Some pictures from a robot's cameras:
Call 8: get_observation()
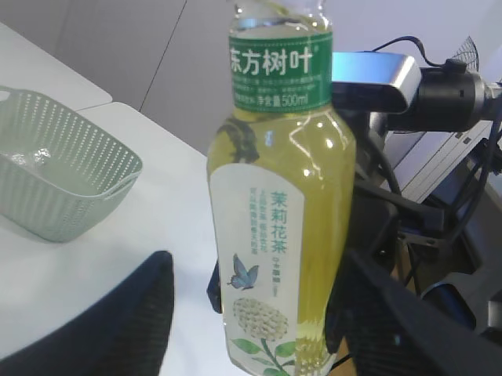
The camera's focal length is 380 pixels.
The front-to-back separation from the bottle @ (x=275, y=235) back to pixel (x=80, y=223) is 28.4 centimetres.
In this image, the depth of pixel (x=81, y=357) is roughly 6.6 centimetres.
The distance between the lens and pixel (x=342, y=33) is 120.6 centimetres.
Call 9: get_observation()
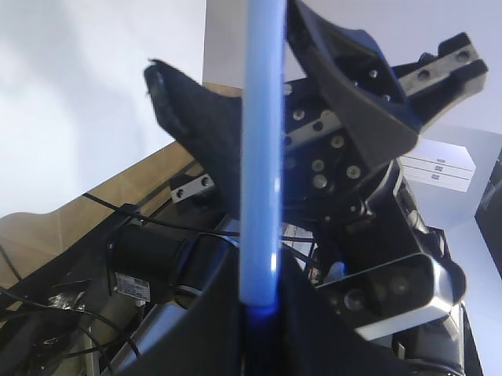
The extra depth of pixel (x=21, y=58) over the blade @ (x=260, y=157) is 26.3 centimetres.
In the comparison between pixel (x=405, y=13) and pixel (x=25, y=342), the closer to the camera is pixel (x=25, y=342).
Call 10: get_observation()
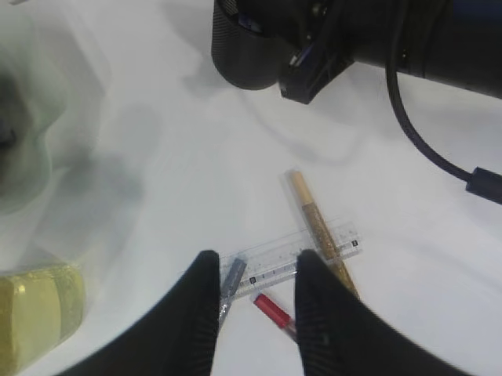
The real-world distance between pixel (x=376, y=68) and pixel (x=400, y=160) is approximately 9.9 centimetres.
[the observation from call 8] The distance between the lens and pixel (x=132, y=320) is 8.3 centimetres.
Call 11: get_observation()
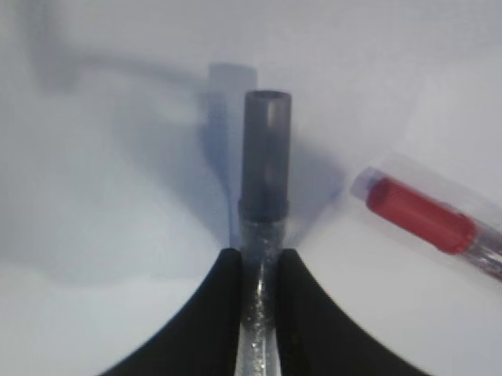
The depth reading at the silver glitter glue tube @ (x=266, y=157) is 10.2 centimetres.
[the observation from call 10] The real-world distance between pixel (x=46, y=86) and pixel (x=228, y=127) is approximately 15.8 centimetres.
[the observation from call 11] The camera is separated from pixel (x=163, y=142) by 11.1 centimetres.
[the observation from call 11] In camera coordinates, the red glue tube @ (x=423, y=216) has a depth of 11.6 centimetres.
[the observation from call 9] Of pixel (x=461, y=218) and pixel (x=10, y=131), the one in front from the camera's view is pixel (x=10, y=131).
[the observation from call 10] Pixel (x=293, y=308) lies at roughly 34.8 centimetres from the camera.
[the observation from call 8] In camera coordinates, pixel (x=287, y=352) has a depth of 20.8 centimetres.
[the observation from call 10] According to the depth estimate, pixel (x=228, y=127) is 37.0 centimetres from the camera.
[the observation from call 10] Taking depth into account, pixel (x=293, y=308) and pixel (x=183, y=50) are 26.5 centimetres apart.
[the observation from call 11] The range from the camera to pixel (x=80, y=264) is 12.7 centimetres.
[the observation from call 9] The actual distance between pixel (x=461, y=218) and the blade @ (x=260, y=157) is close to 374.4 centimetres.
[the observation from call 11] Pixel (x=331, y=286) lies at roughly 13.8 centimetres from the camera.
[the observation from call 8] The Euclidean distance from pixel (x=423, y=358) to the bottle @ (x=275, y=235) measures 10.9 centimetres.
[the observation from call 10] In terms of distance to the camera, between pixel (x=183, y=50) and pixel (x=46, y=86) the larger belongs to pixel (x=183, y=50).
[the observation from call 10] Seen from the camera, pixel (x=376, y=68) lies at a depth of 40.1 centimetres.
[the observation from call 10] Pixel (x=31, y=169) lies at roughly 33.2 centimetres from the camera.
